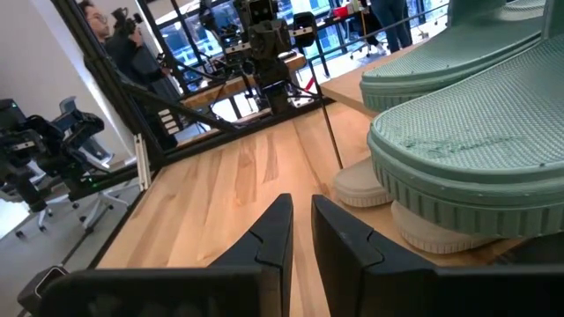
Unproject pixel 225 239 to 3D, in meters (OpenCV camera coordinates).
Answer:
(-0.074, 0.107, 0.382)

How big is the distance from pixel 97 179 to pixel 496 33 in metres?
0.94

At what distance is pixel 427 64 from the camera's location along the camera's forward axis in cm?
19.7

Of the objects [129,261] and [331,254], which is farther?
[129,261]

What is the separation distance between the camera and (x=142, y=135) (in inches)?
27.96

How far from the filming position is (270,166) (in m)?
0.53

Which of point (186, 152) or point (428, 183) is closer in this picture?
point (428, 183)

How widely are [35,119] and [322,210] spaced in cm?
93.6

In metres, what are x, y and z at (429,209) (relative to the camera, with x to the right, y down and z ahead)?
(0.068, 0.023, 0.131)

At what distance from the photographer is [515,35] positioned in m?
0.19

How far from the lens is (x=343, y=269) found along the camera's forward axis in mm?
73

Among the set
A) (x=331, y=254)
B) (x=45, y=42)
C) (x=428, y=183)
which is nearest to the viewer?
(x=331, y=254)

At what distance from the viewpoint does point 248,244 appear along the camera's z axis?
0.07 metres

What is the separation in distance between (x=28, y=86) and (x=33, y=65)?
22.3cm

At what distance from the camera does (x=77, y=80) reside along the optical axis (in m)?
2.93

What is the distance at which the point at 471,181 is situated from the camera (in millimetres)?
113

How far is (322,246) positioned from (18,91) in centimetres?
389.1

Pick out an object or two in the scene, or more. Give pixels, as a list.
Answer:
- teal slides (477, 151)
